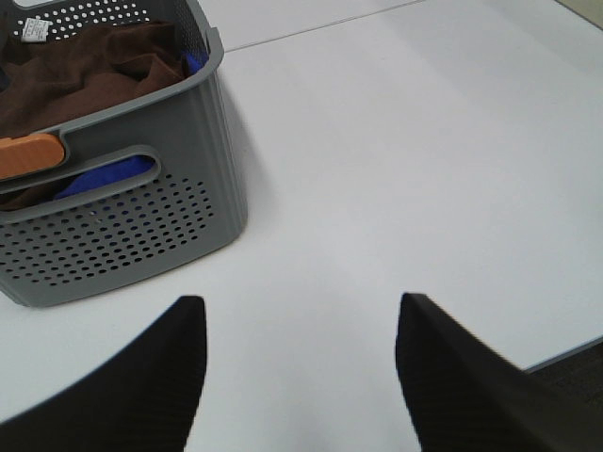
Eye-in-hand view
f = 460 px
Tell me the sideways distance I'd have to cover to line up with the blue cloth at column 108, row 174. Use cm. Answer in a sentence.
The off-center distance of the blue cloth from the gripper centerline is 13.6 cm left.
Tell me the sideways distance I'd have to cover to line up with the grey perforated basket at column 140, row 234. Use cm. Answer in a sentence.
The off-center distance of the grey perforated basket from the gripper centerline is 12.8 cm left.
Question for the scene: gripper goes 58 cm ahead in its facing direction — is the grey perforated basket still beyond it? (Y/N)
N
